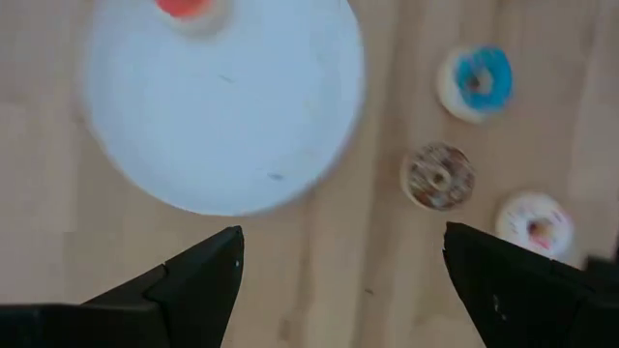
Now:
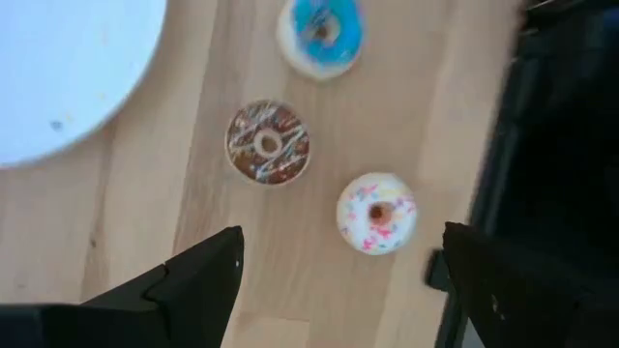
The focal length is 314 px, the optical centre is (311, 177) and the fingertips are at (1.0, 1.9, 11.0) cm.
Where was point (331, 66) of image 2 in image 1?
[488, 109]
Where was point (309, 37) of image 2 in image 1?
[469, 88]
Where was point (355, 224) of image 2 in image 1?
[518, 238]
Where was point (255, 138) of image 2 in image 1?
[431, 175]
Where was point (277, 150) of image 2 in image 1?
[448, 183]
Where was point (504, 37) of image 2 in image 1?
out of view
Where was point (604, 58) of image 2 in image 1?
out of view
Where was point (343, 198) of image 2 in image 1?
[503, 216]
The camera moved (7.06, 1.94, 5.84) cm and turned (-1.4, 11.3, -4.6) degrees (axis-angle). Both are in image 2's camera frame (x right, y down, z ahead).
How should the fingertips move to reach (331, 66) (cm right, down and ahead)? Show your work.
In image 1: (488, 109)
Lens distortion: small
With the camera's turn undone = (488, 109) rotated by (1.4, -11.3, 4.6) degrees = (419, 118)
Shift in x = 419 - 331 = 88 px
Pixels from centre = 419 - 311 = 108 px
Depth = (focal length * move right - pixels from centre * move ahead) / shift = (314 * 7.06 - 108 * 5.84) / 88 = (2216.84 - 630.72) / 88 = 1586.12 / 88 = 18.0 cm
Right of the camera = (x - centre x) * depth / focal length = (331 - 311) * 18.0 / 314 = 1.1 cm
Down from the camera = (y - centre y) * depth / focal length = (66 - 177) * 18.0 / 314 = -6.4 cm
From the fingertips = (right, down, depth) - fingertips = (1.1, -6.4, 18.0) - (1.0, 1.9, 11.0) = (0.1, -8.3, 7.0) cm
Between the fingers? no
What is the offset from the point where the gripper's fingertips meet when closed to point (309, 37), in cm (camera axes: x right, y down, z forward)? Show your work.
In image 1: (469, 88)
Lens distortion: small
With the camera's turn undone = (469, 88) rotated by (1.4, -11.3, 4.6) degrees = (405, 96)
Shift in x = 405 - 309 = 96 px
Pixels from centre = 405 - 311 = 94 px
Depth = (focal length * move right - pixels from centre * move ahead) / shift = (314 * 7.06 - 94 * 5.84) / 96 = (2216.84 - 548.96) / 96 = 1667.88 / 96 = 17.4 cm
Right of the camera = (x - centre x) * depth / focal length = (309 - 311) * 17.4 / 314 = -0.1 cm
Down from the camera = (y - centre y) * depth / focal length = (37 - 177) * 17.4 / 314 = -7.8 cm
From the fingertips = (right, down, depth) - fingertips = (-0.1, -7.8, 17.4) - (1.0, 1.9, 11.0) = (-1.1, -9.7, 6.4) cm
Between the fingers? no
